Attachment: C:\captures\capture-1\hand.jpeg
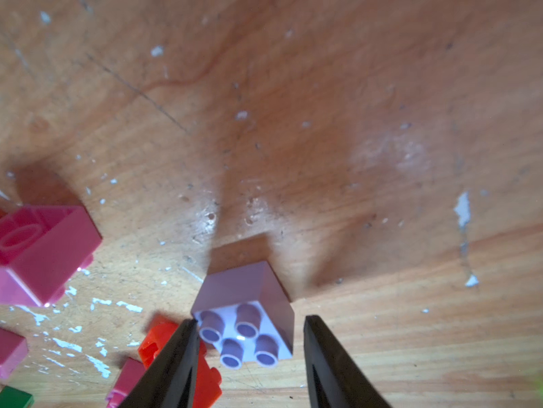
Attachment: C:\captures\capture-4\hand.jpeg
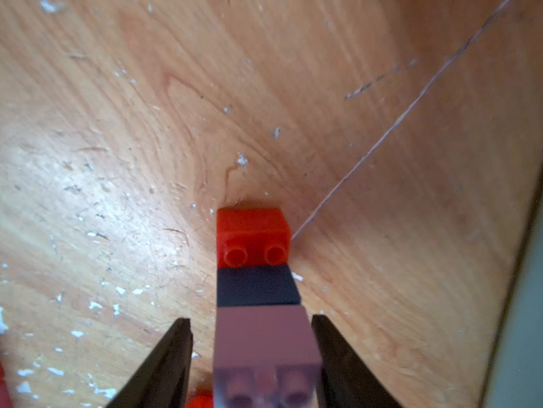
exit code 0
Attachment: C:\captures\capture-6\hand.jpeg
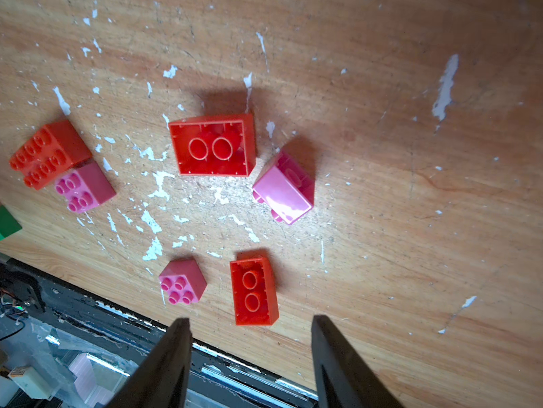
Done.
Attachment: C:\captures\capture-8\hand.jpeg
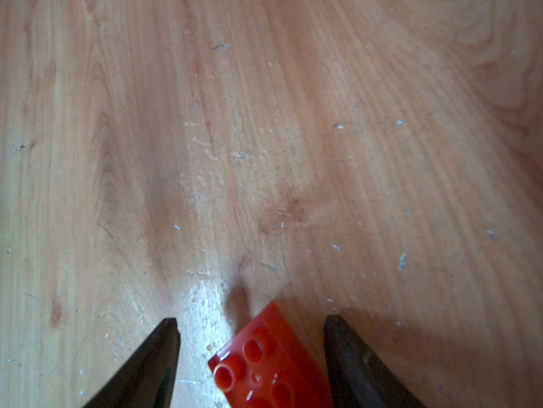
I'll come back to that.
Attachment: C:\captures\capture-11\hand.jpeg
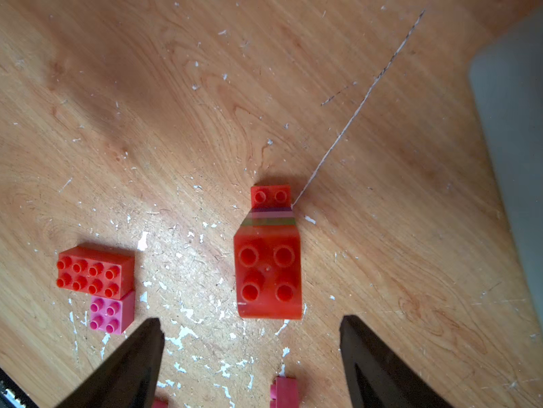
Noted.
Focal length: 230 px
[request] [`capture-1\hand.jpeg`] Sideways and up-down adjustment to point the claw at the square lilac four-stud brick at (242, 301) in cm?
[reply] 0.4 centimeters left; 2.0 centimeters up
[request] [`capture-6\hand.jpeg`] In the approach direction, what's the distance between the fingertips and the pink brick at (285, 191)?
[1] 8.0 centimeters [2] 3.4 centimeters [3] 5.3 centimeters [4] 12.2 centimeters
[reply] 3
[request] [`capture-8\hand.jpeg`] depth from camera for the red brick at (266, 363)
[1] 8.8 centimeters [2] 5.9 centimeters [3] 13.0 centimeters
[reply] 1
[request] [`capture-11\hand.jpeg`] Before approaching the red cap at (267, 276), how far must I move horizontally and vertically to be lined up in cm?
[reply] 0.7 centimeters right; 1.1 centimeters up
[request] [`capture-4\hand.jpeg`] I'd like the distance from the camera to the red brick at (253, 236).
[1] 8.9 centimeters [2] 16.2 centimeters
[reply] 1
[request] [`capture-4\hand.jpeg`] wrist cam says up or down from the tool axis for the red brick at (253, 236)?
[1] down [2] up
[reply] 2
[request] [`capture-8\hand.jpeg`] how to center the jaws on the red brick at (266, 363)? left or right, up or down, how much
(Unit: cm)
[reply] 0.6 centimeters right; 0.5 centimeters down
